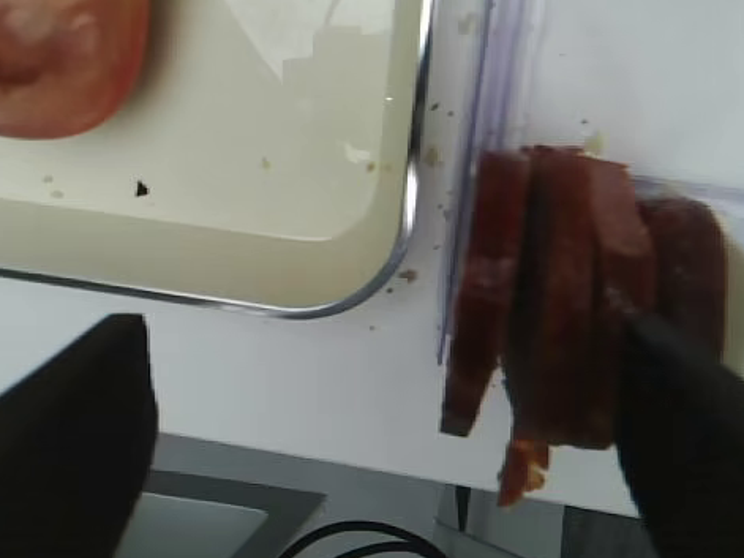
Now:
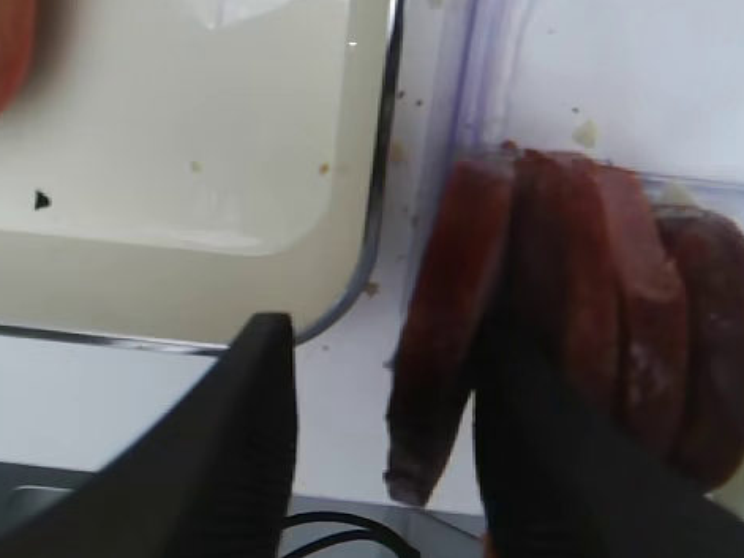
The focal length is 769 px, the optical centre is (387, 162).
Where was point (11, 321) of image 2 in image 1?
[113, 285]
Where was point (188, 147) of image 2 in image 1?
[259, 148]
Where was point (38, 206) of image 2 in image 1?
[138, 194]
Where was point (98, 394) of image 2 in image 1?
[177, 362]
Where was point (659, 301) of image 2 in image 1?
[629, 255]
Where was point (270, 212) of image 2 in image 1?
[325, 204]
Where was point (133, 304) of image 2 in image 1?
[210, 276]
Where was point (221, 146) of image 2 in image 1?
[286, 147]
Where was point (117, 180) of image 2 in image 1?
[201, 175]
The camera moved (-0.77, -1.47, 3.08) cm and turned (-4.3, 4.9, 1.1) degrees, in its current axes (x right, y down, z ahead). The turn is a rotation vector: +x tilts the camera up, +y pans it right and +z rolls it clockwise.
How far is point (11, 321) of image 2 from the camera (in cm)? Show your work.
In image 1: (113, 285)
Lens distortion: small
Without the rotation = (113, 285) rotated by (4.3, -4.9, -1.1) degrees = (41, 236)
Disparity in y = 236 - 321 = -85 px
Pixels from centre = 236 - 162 = 74 px
Depth = (focal length * move down - pixels from centre * move ahead) / disparity = (769 * (-1.47) - 74 * 3.08) / (-85) = (-1130.43 - 227.92) / (-85) = -1358.35 / (-85) = 16.0 cm
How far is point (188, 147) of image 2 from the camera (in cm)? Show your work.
In image 1: (259, 148)
Lens distortion: small
Without the rotation = (259, 148) rotated by (4.3, -4.9, -1.1) degrees = (189, 92)
Disparity in y = 92 - 147 = -55 px
Pixels from centre = 92 - 162 = -70 px
Depth = (focal length * move down - pixels from centre * move ahead) / disparity = (769 * (-1.47) - (-70) * 3.08) / (-55) = (-1130.43 - (-215.6)) / (-55) = -914.83 / (-55) = 16.6 cm
